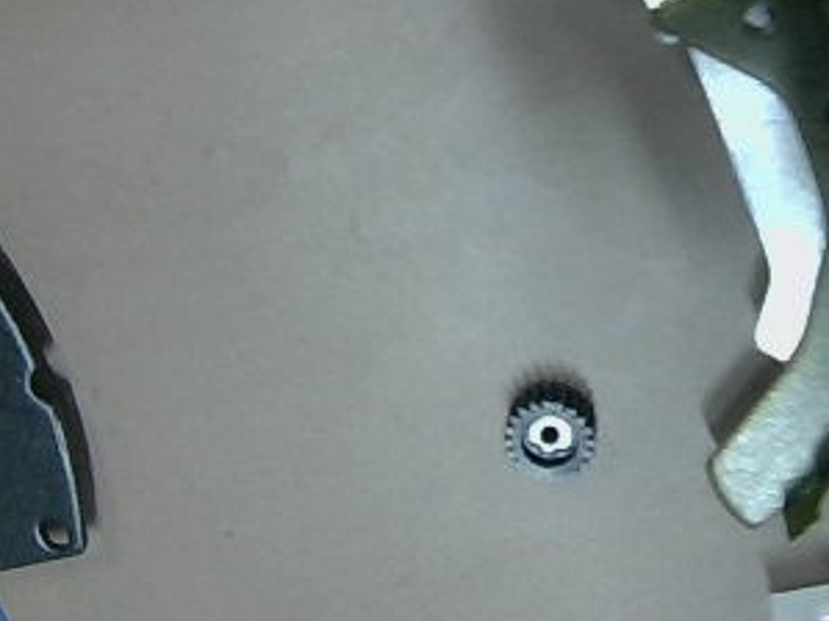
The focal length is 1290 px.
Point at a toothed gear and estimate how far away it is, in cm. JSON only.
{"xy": [550, 431], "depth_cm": 30.7}
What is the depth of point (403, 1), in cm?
28.0
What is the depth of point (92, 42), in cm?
28.7
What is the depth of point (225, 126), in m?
0.291
